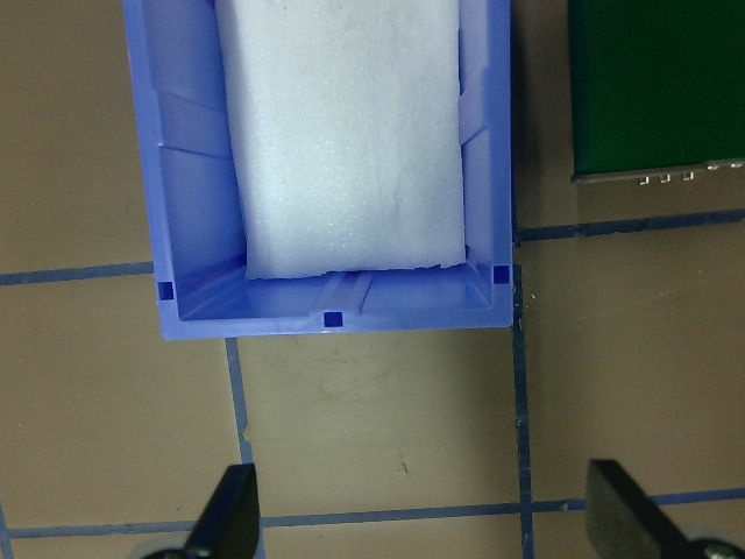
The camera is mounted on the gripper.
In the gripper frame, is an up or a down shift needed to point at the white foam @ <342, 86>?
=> up
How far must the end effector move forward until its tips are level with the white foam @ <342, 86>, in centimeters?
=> 24.5
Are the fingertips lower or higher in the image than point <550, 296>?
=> lower
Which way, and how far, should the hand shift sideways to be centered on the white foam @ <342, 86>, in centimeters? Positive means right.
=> -3.8
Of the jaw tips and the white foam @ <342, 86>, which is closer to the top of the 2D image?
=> the white foam @ <342, 86>
